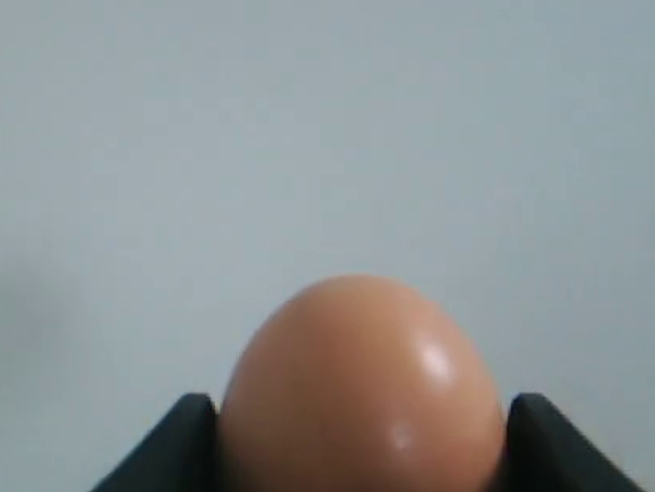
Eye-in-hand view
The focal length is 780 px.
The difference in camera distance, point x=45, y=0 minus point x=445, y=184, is -0.059 m.
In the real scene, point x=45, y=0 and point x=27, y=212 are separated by 0.103 m, point to point.
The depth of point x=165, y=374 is 0.435 m.
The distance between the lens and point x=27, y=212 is 0.396 m.
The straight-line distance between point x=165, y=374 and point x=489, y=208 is 0.201 m.
